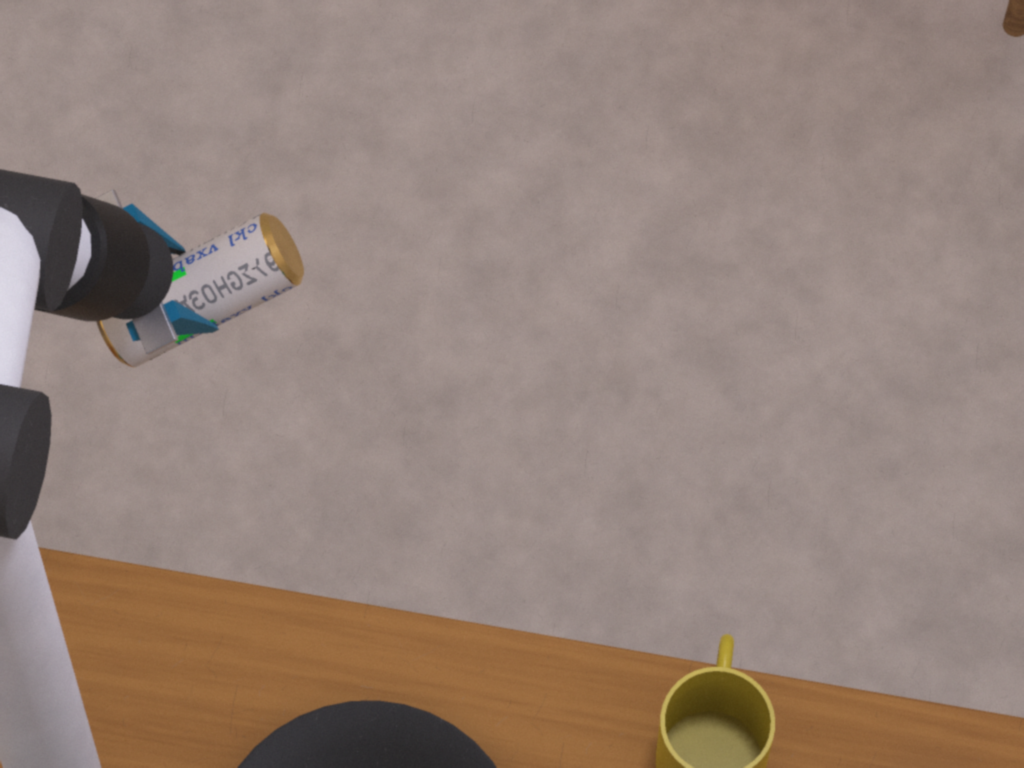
Point column 77, row 48 is more remote from the camera than the can @ column 220, row 281 by 1.34 metres.
From the viewpoint of this photo, the mug @ column 716, row 719 is 2.19 metres away.
Point column 762, row 726 is at a depth of 2.14 metres.
The distance from the camera to point column 985, row 761 is 2.18 metres.
Point column 468, row 207 and point column 756, row 730 differ in depth, and the closer of them is point column 756, row 730.
Out of point column 392, row 717 and point column 51, row 608, closest to the camera is point column 51, row 608.
The distance of the mug @ column 716, row 719 from the can @ column 220, row 281 is about 0.49 metres.
